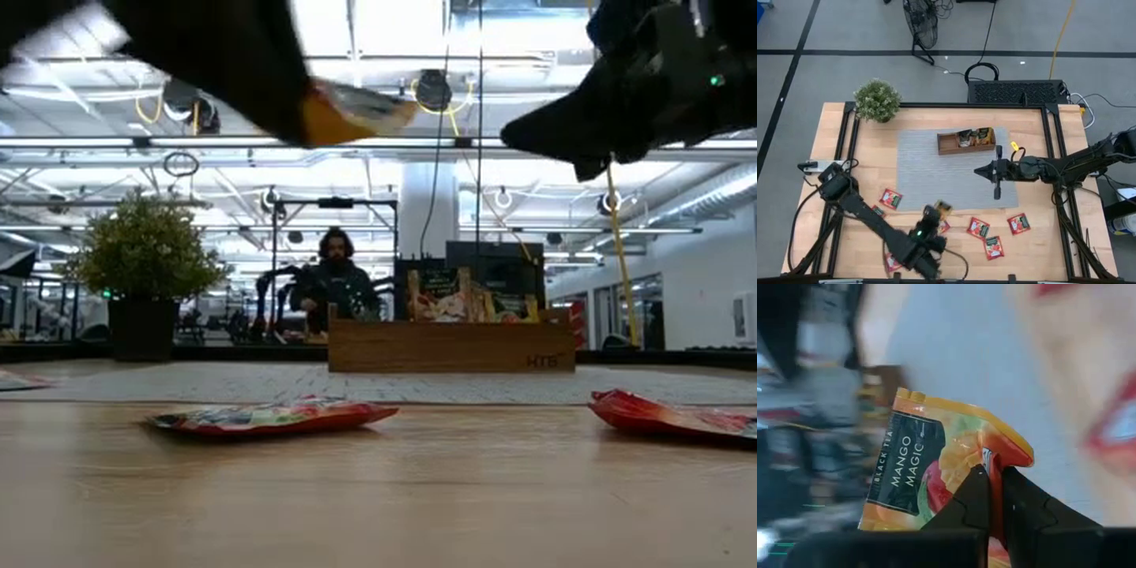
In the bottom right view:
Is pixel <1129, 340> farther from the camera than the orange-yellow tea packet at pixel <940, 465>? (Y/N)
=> Y.
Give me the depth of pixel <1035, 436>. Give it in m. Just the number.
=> 0.226
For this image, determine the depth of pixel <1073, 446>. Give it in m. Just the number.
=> 0.196
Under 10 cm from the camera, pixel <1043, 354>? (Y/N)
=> N.
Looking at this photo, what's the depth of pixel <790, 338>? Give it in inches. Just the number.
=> 8.5
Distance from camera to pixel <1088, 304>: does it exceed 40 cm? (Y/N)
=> N.
